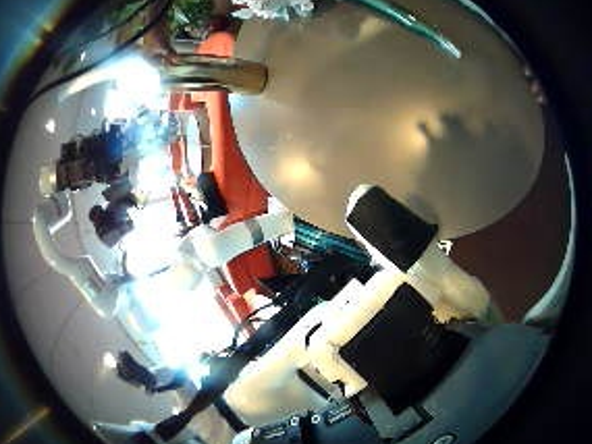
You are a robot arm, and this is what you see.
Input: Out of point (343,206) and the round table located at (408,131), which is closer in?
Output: It's the round table located at (408,131).
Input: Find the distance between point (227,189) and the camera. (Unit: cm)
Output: It's roughly 107.6 cm from the lens.
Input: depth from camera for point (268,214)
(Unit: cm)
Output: It's about 53.9 cm away.
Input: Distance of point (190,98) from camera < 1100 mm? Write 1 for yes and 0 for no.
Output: 0
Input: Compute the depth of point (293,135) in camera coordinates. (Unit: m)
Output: It's roughly 0.351 m from the lens.
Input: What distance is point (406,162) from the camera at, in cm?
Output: Looks like 21.7 cm.
